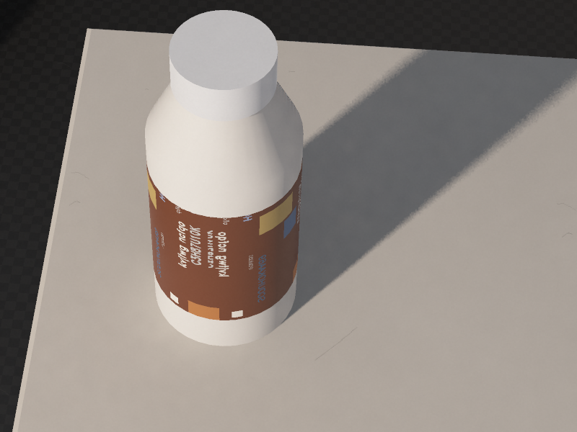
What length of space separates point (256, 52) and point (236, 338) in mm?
113

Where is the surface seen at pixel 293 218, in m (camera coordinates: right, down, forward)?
(0.002, 0.001, 0.512)

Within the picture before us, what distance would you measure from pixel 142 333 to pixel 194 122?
3.95 inches

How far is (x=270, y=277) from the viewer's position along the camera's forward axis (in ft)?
1.710

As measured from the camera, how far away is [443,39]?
1488mm

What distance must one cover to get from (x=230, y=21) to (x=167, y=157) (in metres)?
0.043

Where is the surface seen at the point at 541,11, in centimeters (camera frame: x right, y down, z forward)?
(22.6, -18.3, 151.1)

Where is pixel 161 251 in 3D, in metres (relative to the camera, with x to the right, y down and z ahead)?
(-0.039, 0.011, 0.520)

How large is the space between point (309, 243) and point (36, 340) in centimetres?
9.7

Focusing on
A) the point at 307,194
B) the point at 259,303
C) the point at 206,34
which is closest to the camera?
the point at 206,34

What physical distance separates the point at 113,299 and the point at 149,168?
74 mm

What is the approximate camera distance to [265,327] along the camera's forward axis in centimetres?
54.2

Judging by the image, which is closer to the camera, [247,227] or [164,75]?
[247,227]

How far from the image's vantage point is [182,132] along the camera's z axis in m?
0.475

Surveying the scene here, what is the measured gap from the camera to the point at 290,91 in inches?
24.02

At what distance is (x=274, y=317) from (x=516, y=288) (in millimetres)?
82

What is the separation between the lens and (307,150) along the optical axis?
23.37 inches

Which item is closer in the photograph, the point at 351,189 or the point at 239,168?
the point at 239,168

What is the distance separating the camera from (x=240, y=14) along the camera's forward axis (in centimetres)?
47.4

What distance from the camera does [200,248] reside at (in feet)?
1.648

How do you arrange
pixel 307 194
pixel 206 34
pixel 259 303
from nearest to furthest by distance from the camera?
pixel 206 34 → pixel 259 303 → pixel 307 194

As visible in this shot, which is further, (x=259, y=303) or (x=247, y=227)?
(x=259, y=303)

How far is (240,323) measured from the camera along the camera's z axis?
53.4 centimetres
